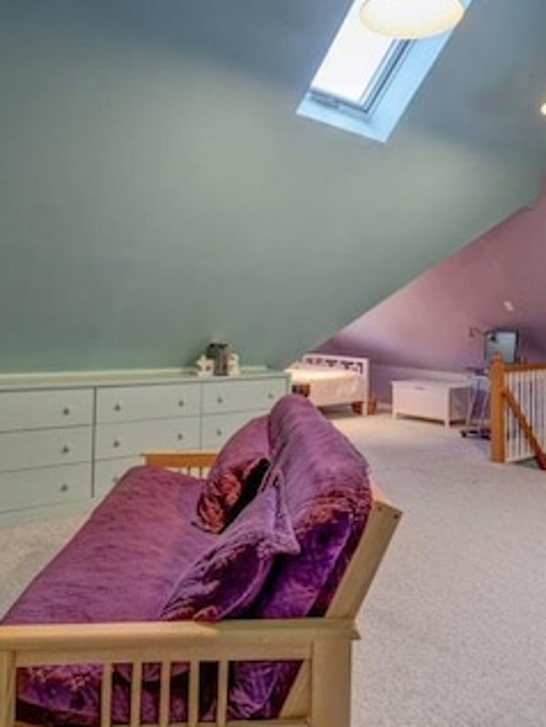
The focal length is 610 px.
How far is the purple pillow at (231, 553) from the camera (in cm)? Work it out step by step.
Edge pixels: (278, 490), (164, 619)
Physical size ≈ 36.9 cm
Apparent size = √((278 - 164)² + (619 - 490)²) = 172 px
Depth = focal length × physical size / apparent size = 610 × 36.9 / 172 = 130.9 cm
